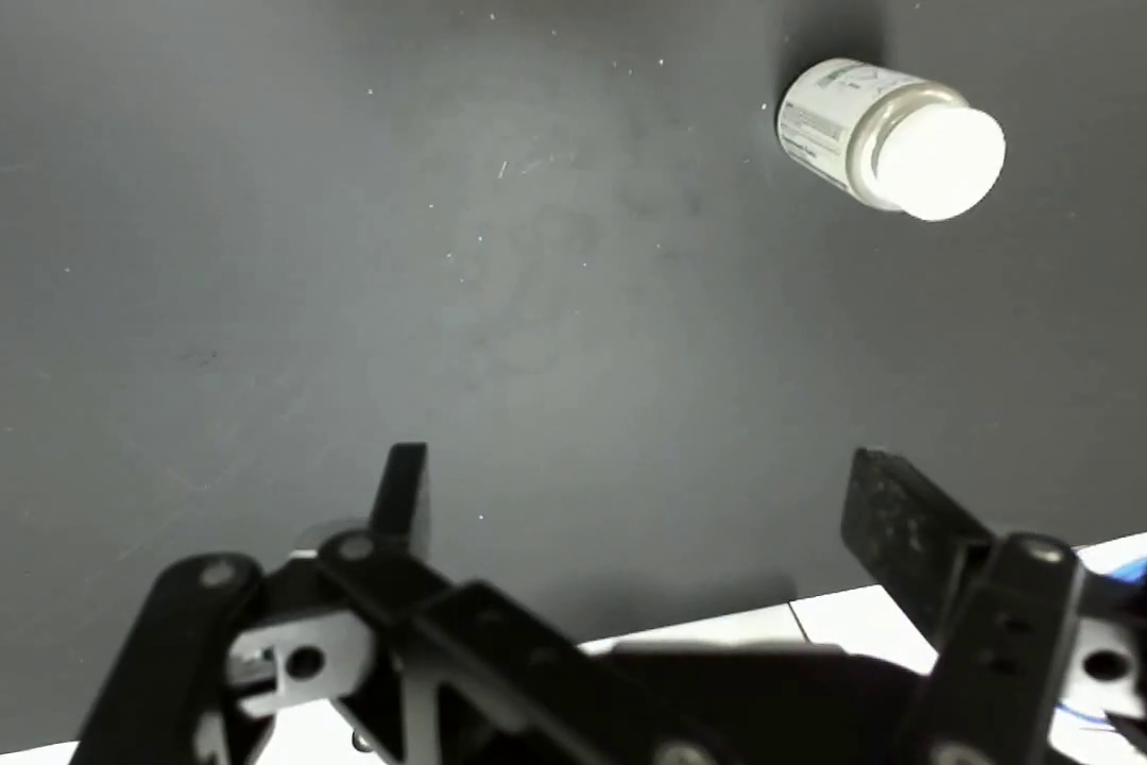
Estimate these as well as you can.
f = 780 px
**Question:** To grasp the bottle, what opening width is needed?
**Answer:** about 2.0in

